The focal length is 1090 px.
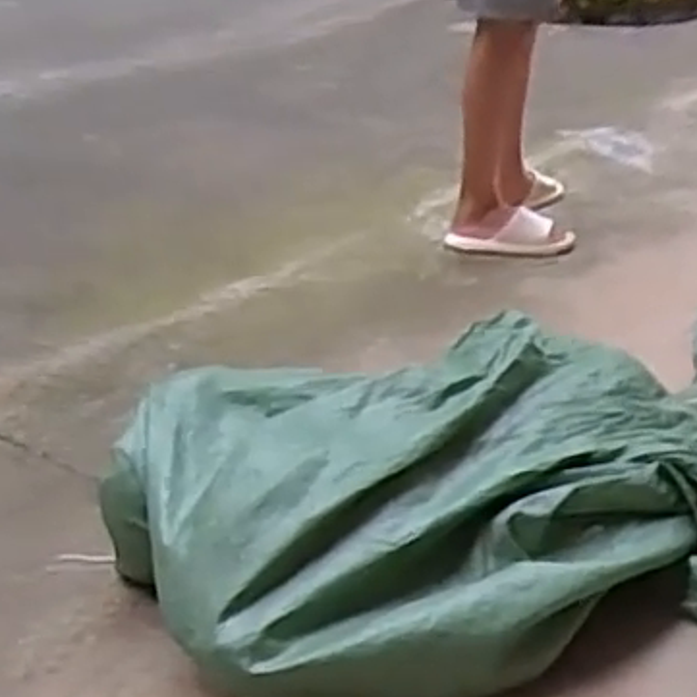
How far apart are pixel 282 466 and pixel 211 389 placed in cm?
27.3

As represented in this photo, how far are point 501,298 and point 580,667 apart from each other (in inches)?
48.89

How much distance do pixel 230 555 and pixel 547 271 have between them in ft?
4.769

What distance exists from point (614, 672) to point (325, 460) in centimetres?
41.5

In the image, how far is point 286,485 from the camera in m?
1.225

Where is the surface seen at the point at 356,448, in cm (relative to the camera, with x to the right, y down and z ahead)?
(0.9, 11.6, 125.6)

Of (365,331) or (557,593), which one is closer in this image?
(557,593)

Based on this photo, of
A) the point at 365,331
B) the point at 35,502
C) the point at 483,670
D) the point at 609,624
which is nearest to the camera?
the point at 483,670

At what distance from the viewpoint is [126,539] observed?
1350mm

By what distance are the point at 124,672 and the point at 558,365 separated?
708 millimetres

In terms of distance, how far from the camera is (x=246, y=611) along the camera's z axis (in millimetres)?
1158

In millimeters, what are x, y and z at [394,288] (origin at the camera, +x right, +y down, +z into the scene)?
(102, -130, 2426)

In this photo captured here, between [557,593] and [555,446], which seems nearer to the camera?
[557,593]

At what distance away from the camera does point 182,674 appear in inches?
50.26

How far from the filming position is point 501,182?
2.668 metres

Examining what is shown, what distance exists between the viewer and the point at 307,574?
1.195 meters

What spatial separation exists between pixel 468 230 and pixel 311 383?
116.4 cm

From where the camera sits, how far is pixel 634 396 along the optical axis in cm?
147.7

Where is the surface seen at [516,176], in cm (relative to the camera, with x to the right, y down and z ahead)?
(41.9, -42.6, 276.0)

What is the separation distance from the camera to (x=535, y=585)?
1.176 meters

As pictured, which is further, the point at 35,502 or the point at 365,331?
the point at 365,331

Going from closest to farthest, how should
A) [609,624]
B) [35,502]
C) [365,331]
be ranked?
[609,624], [35,502], [365,331]

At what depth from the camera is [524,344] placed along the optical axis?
1497mm
